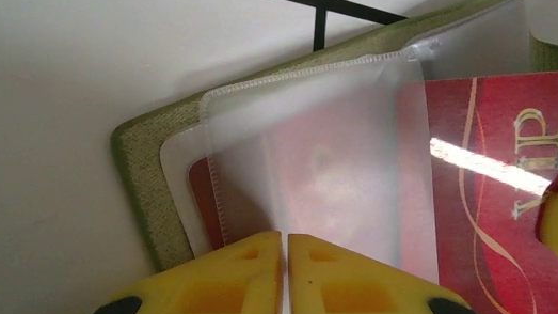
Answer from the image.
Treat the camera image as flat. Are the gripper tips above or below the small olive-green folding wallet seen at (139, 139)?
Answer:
Below.
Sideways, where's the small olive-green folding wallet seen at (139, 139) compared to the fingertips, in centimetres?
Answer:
2.7 centimeters to the left.
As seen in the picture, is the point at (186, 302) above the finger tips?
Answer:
No.
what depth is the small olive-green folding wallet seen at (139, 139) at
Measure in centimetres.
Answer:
7.9 centimeters.
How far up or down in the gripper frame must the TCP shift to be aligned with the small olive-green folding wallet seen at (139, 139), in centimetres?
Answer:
3.0 centimeters up.
